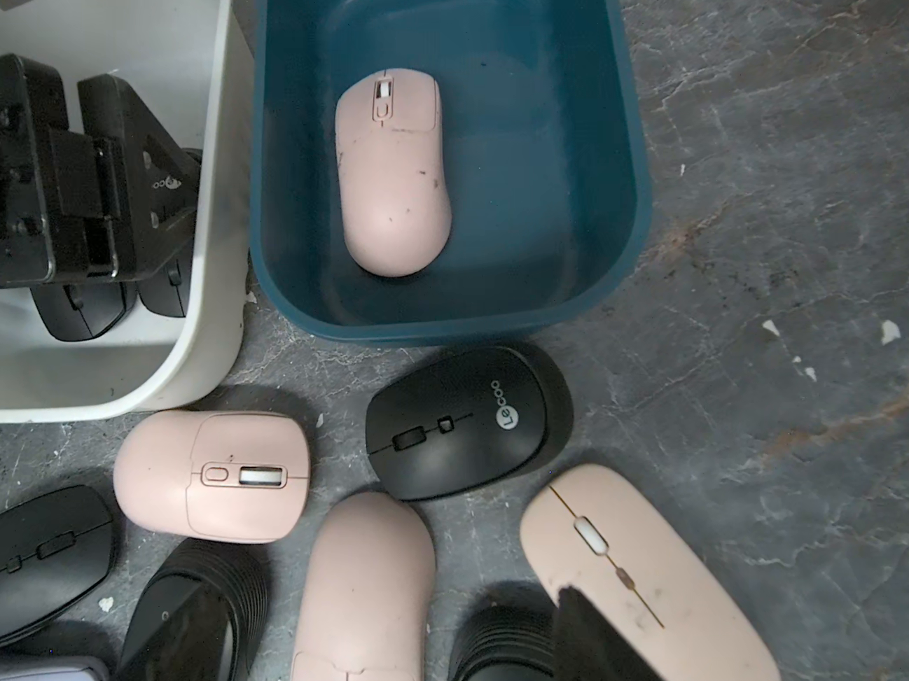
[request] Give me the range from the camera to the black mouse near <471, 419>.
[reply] About 20.9 centimetres
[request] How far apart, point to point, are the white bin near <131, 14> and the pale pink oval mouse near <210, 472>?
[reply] About 26.6 centimetres
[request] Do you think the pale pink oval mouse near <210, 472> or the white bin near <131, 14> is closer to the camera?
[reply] The pale pink oval mouse
